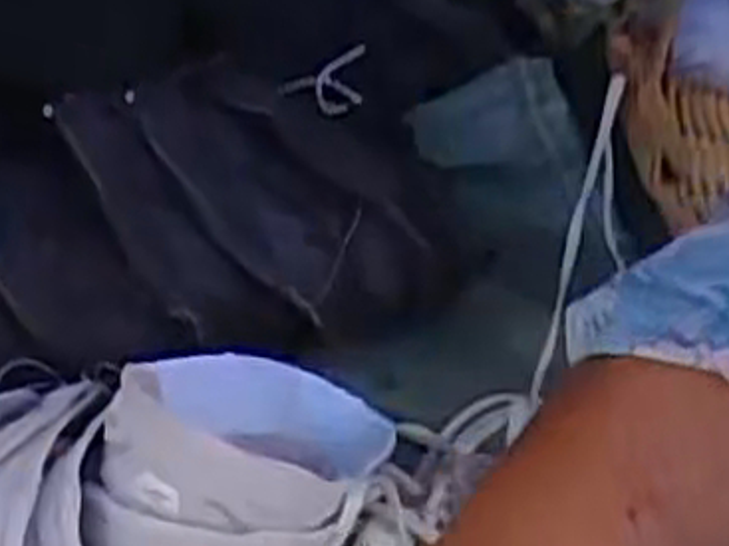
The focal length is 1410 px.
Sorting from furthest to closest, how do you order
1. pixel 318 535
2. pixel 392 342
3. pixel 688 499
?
pixel 392 342, pixel 318 535, pixel 688 499

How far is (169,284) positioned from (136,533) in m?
0.189

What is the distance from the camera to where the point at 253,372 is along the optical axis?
809 mm

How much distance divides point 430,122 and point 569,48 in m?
0.293

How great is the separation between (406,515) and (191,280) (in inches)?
7.50

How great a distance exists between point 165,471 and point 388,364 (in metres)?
0.239

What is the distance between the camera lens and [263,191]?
2.737ft

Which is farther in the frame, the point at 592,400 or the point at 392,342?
the point at 392,342

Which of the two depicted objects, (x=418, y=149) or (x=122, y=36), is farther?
(x=122, y=36)

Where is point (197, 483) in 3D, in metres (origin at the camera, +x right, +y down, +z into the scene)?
(-0.081, 0.102, 0.679)

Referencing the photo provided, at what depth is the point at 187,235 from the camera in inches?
32.61

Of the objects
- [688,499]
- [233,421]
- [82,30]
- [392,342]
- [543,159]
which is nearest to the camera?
[688,499]

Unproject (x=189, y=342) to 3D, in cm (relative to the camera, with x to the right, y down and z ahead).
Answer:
(-10.3, 4.1, 82.7)

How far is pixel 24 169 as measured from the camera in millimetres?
821

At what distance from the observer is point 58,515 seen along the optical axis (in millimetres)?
693

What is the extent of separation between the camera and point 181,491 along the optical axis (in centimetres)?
67.9

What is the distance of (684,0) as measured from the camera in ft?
2.987

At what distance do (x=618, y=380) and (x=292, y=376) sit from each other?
21.31 inches

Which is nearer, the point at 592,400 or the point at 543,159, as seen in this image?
the point at 592,400

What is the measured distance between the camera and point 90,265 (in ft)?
2.670

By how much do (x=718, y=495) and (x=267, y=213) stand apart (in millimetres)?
573

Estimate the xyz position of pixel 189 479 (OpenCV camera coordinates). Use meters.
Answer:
(-0.085, 0.100, 0.679)

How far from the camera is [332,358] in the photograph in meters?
0.877
